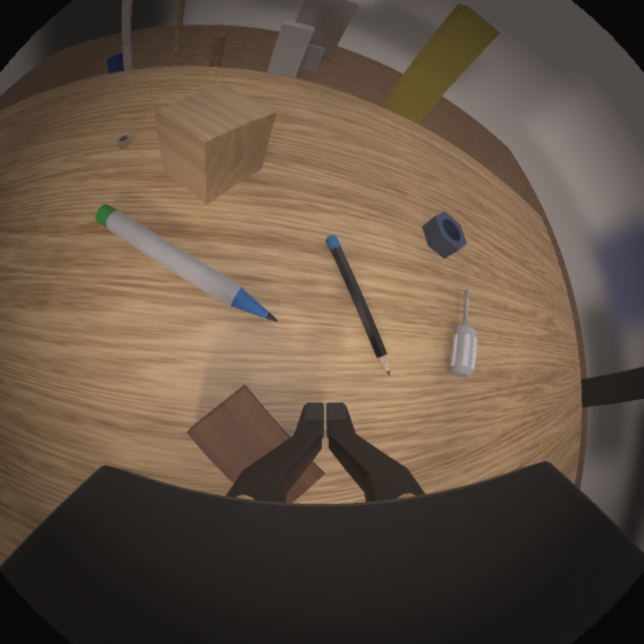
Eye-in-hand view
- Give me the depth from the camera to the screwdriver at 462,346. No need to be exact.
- 177 mm
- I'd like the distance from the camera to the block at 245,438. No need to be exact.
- 105 mm
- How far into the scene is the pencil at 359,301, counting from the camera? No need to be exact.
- 165 mm
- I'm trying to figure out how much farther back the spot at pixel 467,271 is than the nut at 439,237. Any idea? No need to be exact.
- 31 mm
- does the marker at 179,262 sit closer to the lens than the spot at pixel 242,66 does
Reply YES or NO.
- YES
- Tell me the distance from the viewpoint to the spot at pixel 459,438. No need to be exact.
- 178 mm
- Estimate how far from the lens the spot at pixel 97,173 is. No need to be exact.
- 124 mm
